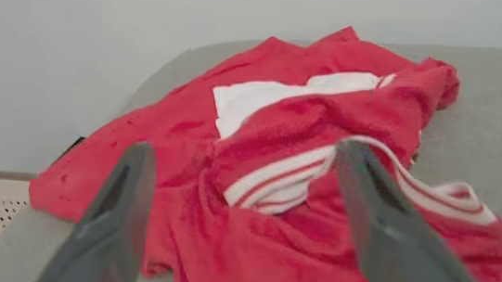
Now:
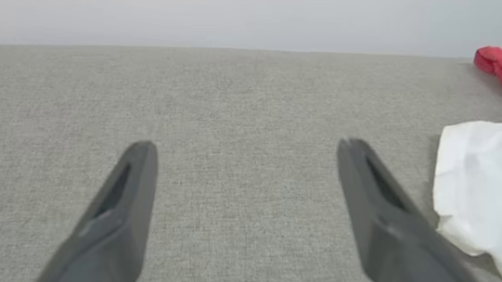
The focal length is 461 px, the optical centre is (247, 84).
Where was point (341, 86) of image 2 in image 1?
out of view
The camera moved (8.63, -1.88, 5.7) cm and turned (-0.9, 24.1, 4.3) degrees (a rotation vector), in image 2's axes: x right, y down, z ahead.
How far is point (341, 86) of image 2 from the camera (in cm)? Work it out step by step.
Match in image 1: out of view, so can't triangulate
Depth ≈ 41.5 cm
